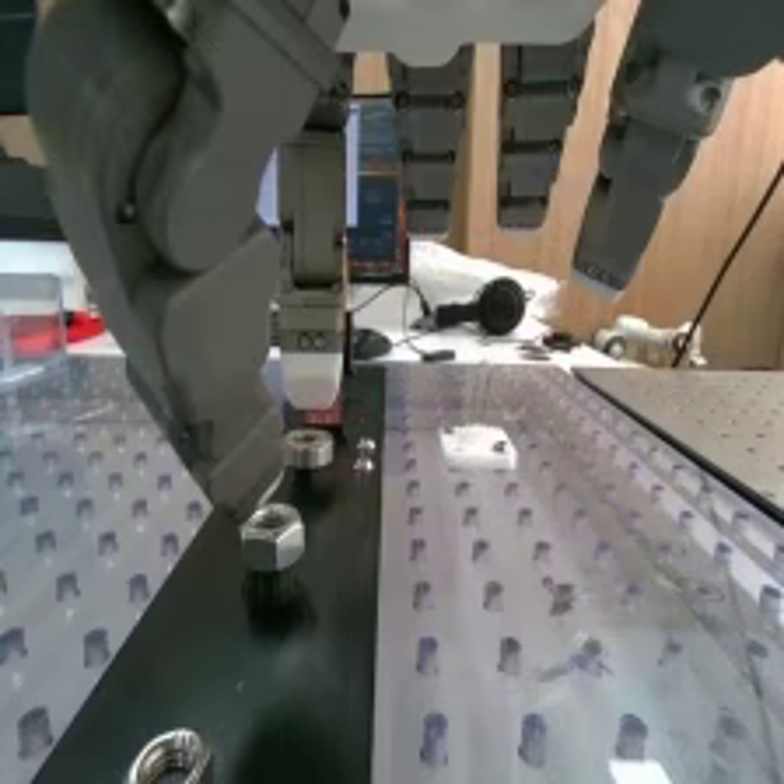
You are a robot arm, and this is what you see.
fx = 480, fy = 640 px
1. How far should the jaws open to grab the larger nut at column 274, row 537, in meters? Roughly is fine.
0.02 m
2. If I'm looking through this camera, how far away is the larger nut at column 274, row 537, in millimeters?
146 mm
